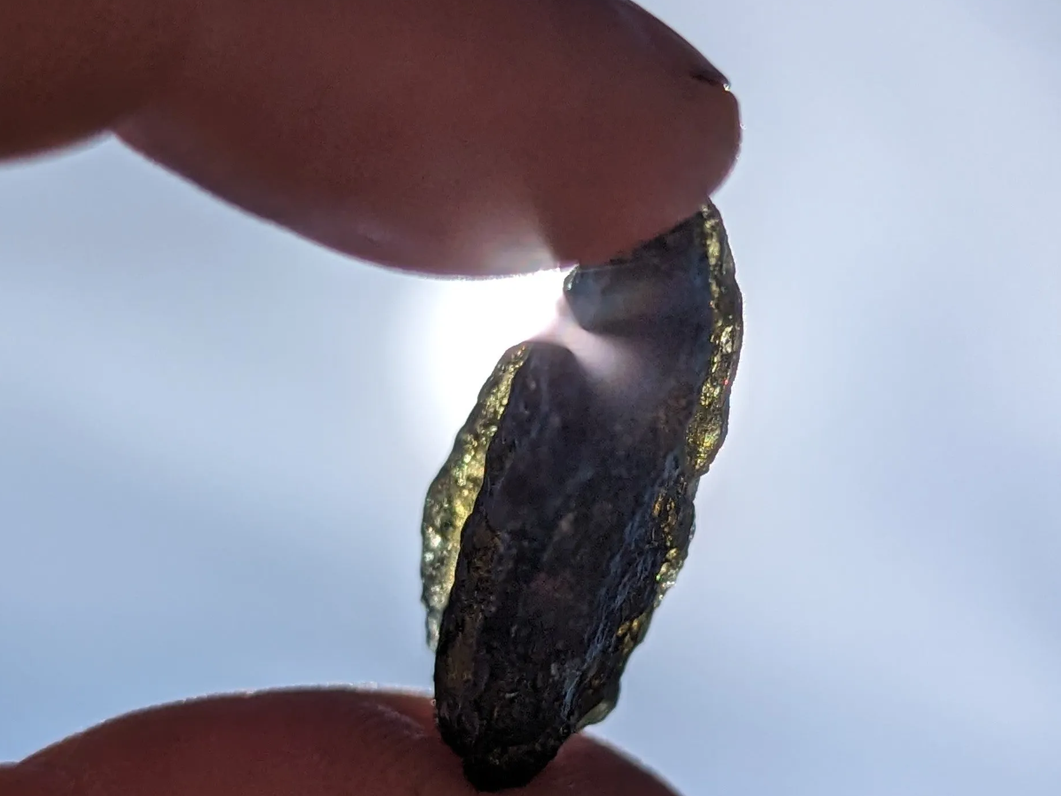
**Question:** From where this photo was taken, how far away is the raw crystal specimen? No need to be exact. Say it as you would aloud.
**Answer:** Eighty-five millimetres.

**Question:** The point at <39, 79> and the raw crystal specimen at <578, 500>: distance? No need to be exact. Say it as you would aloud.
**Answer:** Thirty-one millimetres.

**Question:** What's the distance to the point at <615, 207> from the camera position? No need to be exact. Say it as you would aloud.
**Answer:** Eighty-one millimetres.

